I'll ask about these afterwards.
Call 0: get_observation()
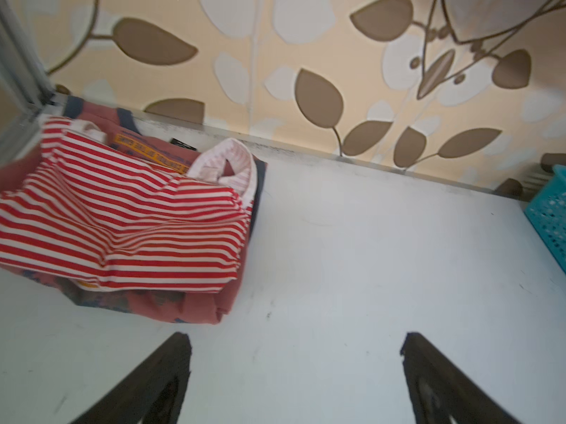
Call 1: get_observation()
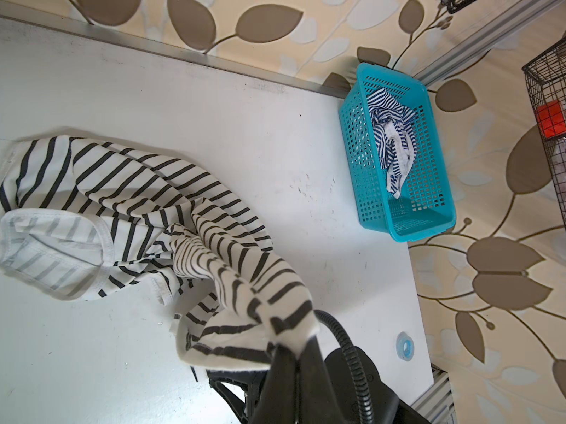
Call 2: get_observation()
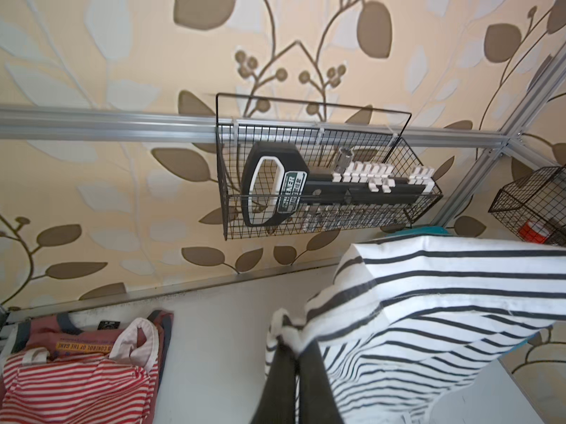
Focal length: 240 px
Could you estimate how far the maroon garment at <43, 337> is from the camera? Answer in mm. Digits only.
498

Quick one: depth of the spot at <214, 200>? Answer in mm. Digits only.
507

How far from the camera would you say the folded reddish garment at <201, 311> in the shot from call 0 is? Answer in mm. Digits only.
236

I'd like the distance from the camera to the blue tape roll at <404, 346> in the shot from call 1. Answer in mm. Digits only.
544

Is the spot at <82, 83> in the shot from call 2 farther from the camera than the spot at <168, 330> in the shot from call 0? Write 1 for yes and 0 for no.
1

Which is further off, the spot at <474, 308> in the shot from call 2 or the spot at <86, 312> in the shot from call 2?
spot at <86, 312> in the shot from call 2

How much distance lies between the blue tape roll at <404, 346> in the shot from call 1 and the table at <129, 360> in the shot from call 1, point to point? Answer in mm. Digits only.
548

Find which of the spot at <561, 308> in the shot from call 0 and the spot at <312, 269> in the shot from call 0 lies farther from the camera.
spot at <561, 308> in the shot from call 0

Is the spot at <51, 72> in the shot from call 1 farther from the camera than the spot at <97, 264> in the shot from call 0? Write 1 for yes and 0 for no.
1

